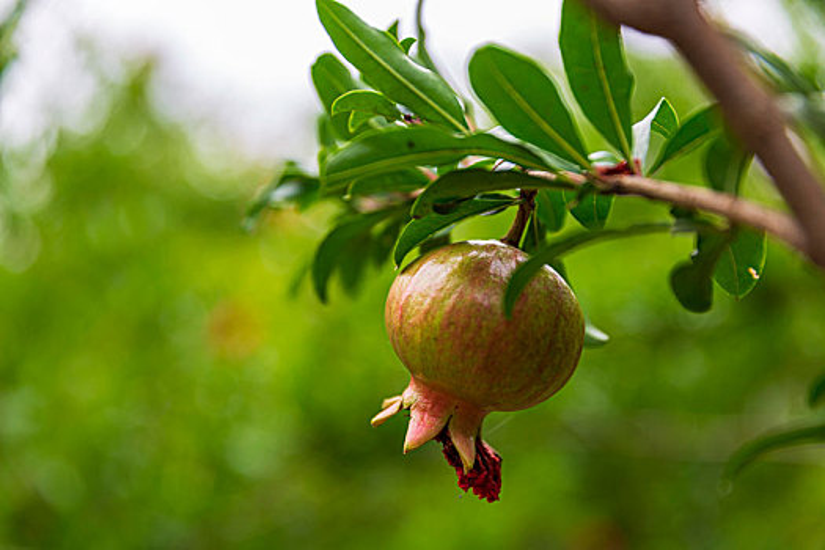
how long the tree branch at 696,203 is? Tell me briefly.
The estimate for the length of the tree branch at 696,203 is 6.9 cm.
The tree branch at 696,203: how wide? Tell me briefly.
Side to side, the width of the tree branch at 696,203 is about 0.6 cm.
Exceeds 2.6 cm in width: the pomegranate fruit? (yes/no)
yes
width of the fruit stem? Tell me briefly.
A gripper closing on the fruit stem needs an opening of about 0.4 cm.
I want to know how far the fruit stem is from the camera. Tell me briefly.
Along the camera's viewing axis, the fruit stem is 40.5 cm out.
